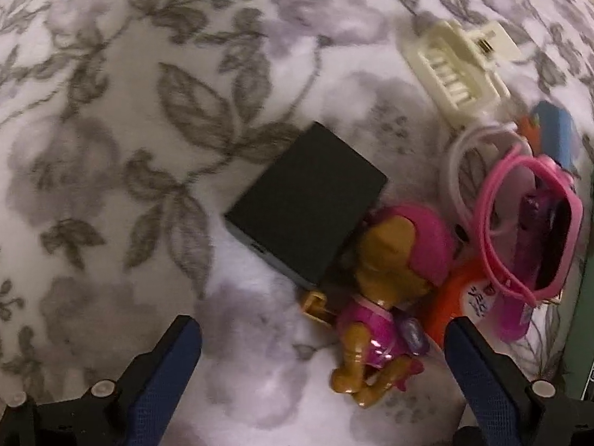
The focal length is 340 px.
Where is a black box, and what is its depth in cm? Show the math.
Location: (308, 203)
Endpoints: (265, 169), (350, 237)
Apparent size = sqrt((350 - 265)**2 + (237 - 169)**2) = 109 px
True size ~ 3.8 cm
Distance from the camera = focal length * true size / apparent size = 340 * 3.8 / 109 = 11.9 cm
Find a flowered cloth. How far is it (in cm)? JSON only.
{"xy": [103, 73], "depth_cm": 13.0}
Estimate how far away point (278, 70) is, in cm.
14.7
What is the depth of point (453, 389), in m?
0.146
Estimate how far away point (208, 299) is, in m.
0.129
